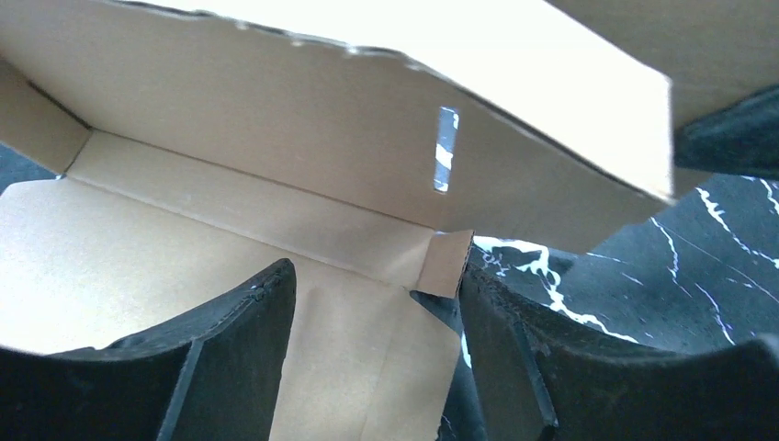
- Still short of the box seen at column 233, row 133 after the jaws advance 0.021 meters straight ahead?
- Yes
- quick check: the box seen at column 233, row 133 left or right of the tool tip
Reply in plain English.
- The box seen at column 233, row 133 lies to the gripper's left.
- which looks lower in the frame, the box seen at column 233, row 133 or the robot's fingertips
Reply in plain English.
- The robot's fingertips are lower in the frame.
